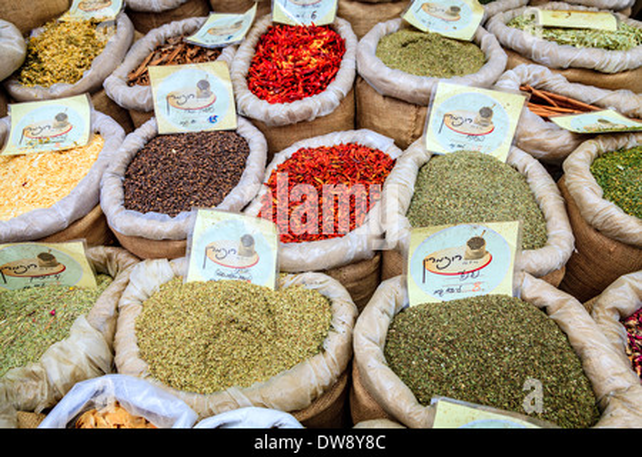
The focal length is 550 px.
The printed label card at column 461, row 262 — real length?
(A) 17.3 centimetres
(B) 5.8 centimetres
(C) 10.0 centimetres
(A) 17.3 centimetres
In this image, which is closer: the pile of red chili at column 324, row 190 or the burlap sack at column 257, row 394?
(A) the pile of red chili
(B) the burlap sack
(B) the burlap sack
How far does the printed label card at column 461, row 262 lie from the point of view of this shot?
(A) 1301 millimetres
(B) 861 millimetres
(B) 861 millimetres
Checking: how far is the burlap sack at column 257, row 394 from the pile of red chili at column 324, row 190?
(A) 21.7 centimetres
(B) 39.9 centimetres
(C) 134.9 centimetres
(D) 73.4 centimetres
(B) 39.9 centimetres
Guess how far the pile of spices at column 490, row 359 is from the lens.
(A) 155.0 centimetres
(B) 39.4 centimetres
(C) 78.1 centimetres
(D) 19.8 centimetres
(C) 78.1 centimetres
